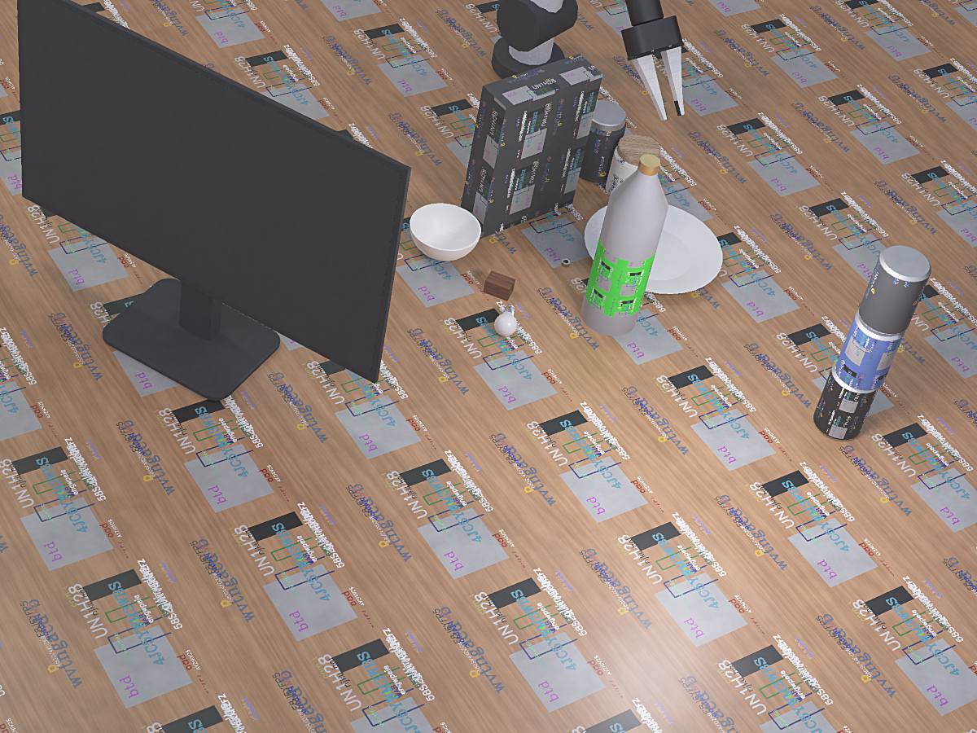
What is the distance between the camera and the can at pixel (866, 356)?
Around 2.72 m.

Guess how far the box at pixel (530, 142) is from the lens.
Around 2.96 m.

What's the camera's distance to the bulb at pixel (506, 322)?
Around 2.87 m.

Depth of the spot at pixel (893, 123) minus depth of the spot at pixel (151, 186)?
Around 0.82 m.

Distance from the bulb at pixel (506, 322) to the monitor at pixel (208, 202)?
Around 0.52 m.

